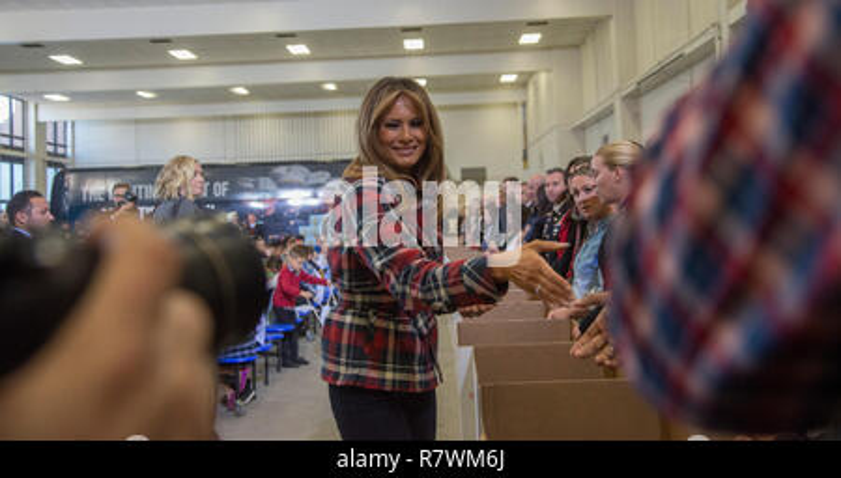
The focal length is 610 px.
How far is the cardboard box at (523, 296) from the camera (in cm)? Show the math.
Edges: (501, 301), (541, 301)
Real size ~ 21.4 cm
Size in pixels = 541 - 501 = 40 px
Depth = focal length * real size / size in pixels = 610 * 21.4 / 40 = 326.4 cm
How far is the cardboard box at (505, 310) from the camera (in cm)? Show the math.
Edges: (474, 319), (545, 316)
Real size ~ 31.1 cm
Size in pixels = sqrt((545 - 474)**2 + (319 - 316)**2) = 71 px
Depth = focal length * real size / size in pixels = 610 * 31.1 / 71 = 267.2 cm
